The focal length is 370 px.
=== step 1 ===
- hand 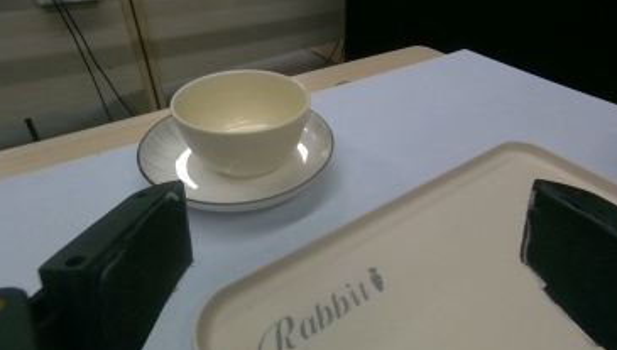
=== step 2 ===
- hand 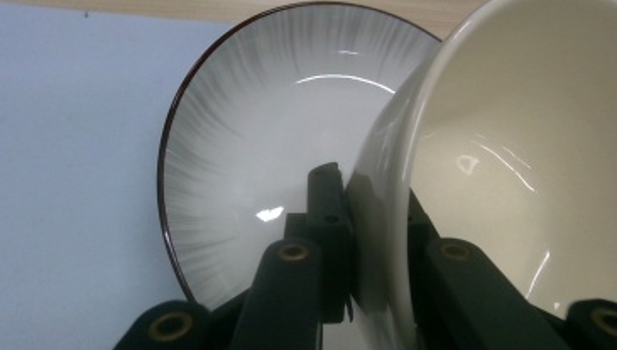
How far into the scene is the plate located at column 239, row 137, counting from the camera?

16 cm

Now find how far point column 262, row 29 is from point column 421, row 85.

11 cm

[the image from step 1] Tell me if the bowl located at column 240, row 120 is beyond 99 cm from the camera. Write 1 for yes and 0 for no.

0

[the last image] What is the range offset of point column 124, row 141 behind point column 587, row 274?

5 cm

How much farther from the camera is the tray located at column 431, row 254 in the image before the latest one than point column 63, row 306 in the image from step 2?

15 cm

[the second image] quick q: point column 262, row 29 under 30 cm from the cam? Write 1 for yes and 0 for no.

1

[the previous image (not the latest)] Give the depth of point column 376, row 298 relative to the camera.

25 cm

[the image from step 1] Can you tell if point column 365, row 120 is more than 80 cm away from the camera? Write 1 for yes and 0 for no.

0

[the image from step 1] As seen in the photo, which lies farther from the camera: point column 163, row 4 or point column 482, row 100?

point column 163, row 4

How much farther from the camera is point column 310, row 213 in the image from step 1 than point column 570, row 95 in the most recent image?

22 cm

